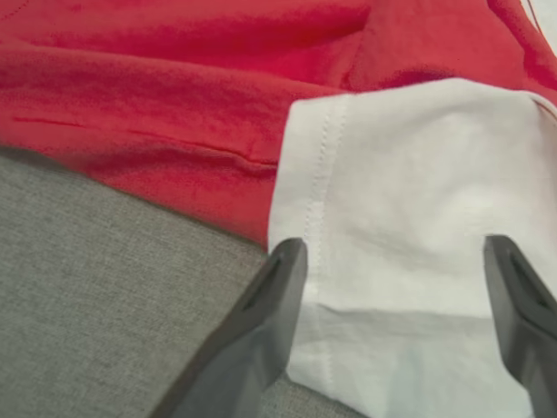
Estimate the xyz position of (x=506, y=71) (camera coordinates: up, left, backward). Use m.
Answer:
(0.055, -0.090, -0.164)

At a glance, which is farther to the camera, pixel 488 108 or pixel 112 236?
pixel 112 236

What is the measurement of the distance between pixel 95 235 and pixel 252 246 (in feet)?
0.193

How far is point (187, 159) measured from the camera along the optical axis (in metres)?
0.183

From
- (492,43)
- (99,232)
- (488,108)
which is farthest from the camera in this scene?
(99,232)

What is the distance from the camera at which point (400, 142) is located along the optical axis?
0.140m

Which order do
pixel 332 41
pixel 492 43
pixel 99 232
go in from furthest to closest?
pixel 332 41 > pixel 99 232 > pixel 492 43

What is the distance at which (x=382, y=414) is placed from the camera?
0.151 meters

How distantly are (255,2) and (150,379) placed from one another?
168mm

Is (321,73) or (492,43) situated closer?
(492,43)

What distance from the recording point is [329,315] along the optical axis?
151 millimetres

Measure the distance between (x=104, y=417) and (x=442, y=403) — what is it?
0.118 meters

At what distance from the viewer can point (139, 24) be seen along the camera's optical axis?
20.8 centimetres

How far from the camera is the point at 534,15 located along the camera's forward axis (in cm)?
24.4

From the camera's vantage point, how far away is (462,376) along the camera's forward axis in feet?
0.461

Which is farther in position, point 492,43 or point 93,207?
point 93,207

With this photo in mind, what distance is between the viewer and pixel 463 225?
0.464ft

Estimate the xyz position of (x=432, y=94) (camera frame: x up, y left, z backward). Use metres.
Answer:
(0.037, -0.049, -0.137)

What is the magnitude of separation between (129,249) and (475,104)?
0.139 meters

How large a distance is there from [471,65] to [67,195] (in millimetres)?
166

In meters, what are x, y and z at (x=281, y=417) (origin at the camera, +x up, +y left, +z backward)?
(-0.078, -0.001, -0.169)

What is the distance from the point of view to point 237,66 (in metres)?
0.219

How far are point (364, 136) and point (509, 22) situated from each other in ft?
0.436
